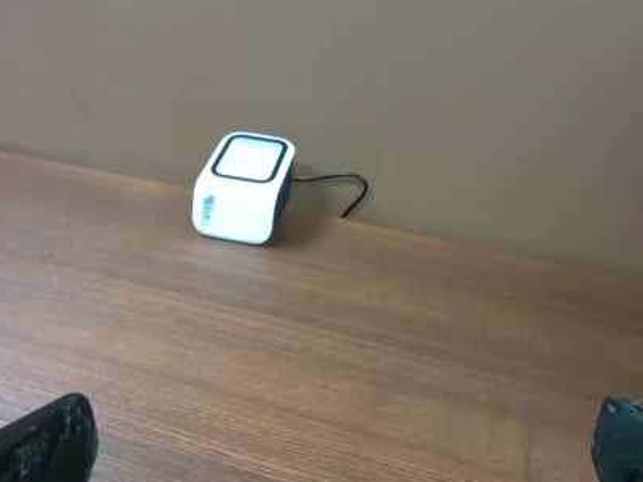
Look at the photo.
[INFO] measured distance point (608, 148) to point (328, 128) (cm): 32.3
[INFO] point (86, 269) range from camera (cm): 48.8
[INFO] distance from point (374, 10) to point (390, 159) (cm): 17.1
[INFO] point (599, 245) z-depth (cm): 60.5
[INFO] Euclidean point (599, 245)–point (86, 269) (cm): 56.5
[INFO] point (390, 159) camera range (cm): 62.8
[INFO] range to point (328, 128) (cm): 63.1
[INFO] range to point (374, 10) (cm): 56.3
